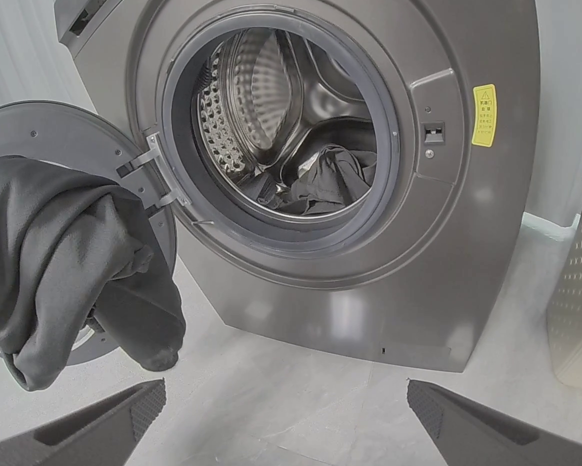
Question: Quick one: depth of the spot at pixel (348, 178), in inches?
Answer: about 18.3 inches

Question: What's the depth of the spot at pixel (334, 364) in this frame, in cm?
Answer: about 52.8 centimeters

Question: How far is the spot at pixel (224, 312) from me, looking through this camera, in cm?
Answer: about 63.0 centimeters

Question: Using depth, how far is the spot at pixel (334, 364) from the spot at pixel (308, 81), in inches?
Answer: about 23.5 inches

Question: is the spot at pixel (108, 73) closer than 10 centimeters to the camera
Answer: no

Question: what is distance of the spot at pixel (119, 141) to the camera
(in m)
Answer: about 0.328 meters

